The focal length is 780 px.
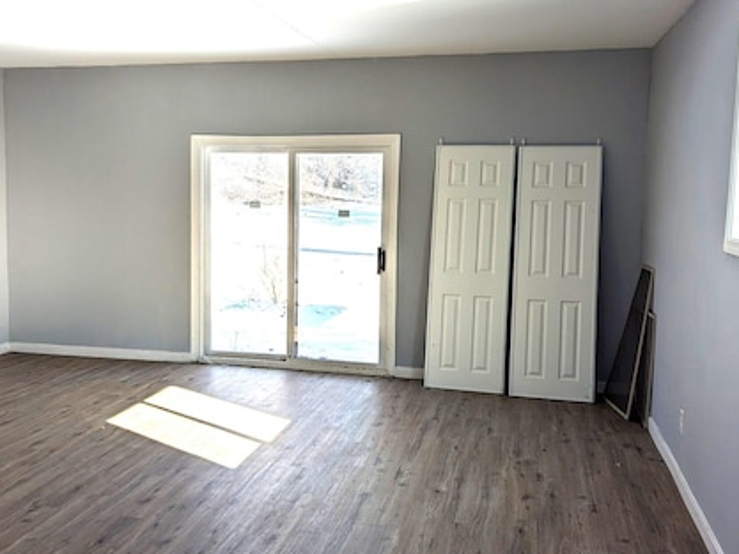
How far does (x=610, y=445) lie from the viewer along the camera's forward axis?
4.70 m

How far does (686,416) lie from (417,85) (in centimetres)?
322

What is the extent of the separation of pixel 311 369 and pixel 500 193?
2.07m

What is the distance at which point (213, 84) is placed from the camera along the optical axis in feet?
20.8

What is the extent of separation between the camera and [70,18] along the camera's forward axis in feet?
15.2

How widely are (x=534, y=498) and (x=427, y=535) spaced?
71 cm

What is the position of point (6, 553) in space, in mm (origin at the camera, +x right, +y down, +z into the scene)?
(-1457, 1108, 3065)

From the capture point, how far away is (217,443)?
4.51 m

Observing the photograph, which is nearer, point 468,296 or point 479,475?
point 479,475

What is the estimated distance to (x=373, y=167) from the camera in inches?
243

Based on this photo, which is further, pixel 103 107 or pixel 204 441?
pixel 103 107

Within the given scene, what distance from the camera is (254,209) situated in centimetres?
642

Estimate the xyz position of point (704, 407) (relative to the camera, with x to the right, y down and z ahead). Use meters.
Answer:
(1.47, 0.58, 3.53)

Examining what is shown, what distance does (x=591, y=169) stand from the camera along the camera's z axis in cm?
569

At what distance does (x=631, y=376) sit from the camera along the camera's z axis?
210 inches

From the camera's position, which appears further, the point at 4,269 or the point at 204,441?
the point at 4,269

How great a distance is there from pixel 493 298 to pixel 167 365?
2740 mm

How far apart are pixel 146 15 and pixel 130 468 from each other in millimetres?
2604

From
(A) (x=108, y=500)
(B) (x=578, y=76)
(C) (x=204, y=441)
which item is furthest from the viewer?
(B) (x=578, y=76)

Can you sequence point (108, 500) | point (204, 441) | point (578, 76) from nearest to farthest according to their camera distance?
point (108, 500)
point (204, 441)
point (578, 76)

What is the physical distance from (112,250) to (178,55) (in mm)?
1769

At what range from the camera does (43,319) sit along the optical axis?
677cm

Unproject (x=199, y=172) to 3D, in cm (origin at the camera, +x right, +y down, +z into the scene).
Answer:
(-142, -87, 641)
